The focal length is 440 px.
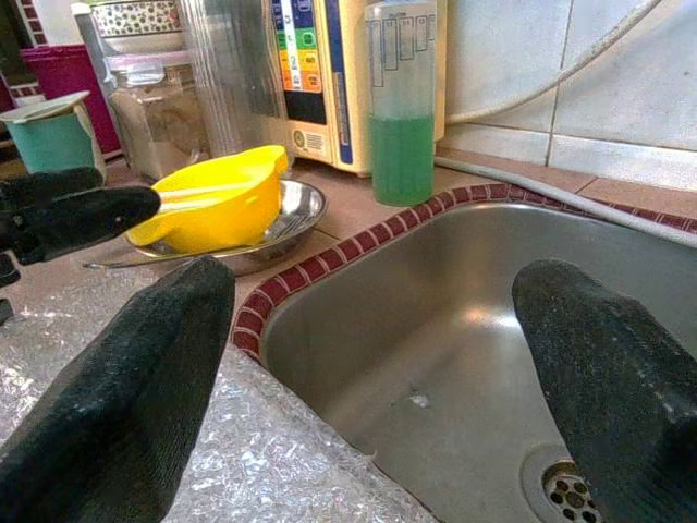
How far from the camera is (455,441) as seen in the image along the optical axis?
0.37m

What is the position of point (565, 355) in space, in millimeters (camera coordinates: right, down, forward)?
(40, 18, 80)

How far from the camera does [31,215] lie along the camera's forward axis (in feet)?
0.76

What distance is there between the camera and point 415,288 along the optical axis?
1.398ft

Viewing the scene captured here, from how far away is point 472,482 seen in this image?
33.9 centimetres

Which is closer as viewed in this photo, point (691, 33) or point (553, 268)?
point (553, 268)

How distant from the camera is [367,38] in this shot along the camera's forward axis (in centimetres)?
36.6

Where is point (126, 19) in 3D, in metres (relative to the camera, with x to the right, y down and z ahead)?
(-0.220, -0.238, 0.437)

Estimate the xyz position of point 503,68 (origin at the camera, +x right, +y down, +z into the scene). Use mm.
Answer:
(169, -204, 470)

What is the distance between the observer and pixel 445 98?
0.53 metres

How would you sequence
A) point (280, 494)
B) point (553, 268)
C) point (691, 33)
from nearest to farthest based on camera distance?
point (553, 268), point (280, 494), point (691, 33)

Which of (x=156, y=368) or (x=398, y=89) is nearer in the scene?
(x=156, y=368)

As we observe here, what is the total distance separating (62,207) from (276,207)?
0.14 metres

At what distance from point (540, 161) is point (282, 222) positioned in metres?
0.30

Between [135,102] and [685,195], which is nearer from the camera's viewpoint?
[685,195]

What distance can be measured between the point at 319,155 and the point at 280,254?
18.2 cm

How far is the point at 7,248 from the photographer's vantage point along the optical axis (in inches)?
9.07

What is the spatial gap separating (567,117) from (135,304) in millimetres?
475

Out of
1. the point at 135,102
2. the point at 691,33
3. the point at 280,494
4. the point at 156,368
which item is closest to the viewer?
the point at 156,368

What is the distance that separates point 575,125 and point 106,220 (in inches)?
16.92

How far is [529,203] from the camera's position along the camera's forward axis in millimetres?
419

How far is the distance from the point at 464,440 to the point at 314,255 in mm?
202

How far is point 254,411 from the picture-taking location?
181 millimetres
